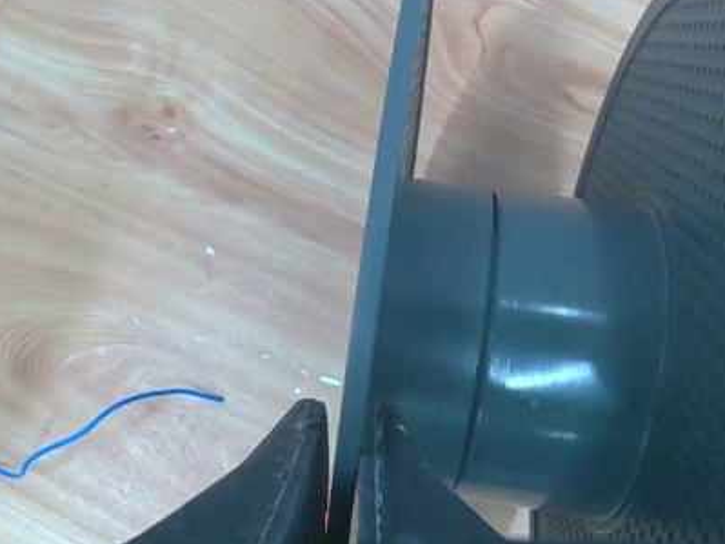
1. camera to the dark spool at pixel (x=549, y=348) distance pls
Approximately 16.4 cm.
2. which one closer to camera, the surface at (x=115, y=188) or the surface at (x=309, y=446)?
The surface at (x=309, y=446).
3. Is the surface at (x=673, y=206) or the surface at (x=177, y=64) the nearer one?
The surface at (x=673, y=206).
4. How much is the distance from the surface at (x=320, y=141) to the dark spool at pixel (x=549, y=348)?
Approximately 17.4 cm.
5. How far is the surface at (x=22, y=150) from where the picture was taken?
Approximately 31.8 cm.
